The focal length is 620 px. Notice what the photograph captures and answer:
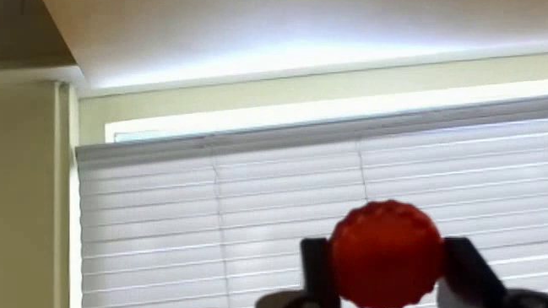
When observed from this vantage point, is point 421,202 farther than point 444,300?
Yes

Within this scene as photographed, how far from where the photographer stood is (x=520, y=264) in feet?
2.523

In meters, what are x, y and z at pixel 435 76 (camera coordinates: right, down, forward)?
(0.230, -0.110, 0.893)

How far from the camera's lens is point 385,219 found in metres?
0.157

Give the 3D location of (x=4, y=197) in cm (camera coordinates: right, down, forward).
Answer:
(-33.9, 5.6, 78.0)

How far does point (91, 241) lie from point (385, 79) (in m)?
0.458

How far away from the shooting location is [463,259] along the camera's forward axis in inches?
5.84

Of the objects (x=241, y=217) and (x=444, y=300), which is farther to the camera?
(x=241, y=217)

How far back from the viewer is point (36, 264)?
0.744 meters

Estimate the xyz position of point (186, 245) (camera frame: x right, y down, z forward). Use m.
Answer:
(-0.110, 0.116, 0.769)

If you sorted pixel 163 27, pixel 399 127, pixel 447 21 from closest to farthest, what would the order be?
1. pixel 163 27
2. pixel 447 21
3. pixel 399 127

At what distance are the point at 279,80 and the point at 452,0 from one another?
0.262 m

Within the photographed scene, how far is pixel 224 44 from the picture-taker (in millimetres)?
763

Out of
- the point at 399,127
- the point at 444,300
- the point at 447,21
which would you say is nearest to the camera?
the point at 444,300

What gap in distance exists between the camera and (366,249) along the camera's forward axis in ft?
0.514

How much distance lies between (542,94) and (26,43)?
719 mm

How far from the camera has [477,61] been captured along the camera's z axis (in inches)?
35.52

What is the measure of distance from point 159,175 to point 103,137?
0.111 metres

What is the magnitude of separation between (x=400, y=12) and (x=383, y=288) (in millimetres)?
629

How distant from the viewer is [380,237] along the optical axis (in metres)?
0.156

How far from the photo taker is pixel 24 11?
2.880ft

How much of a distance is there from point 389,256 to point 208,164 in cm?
66.7
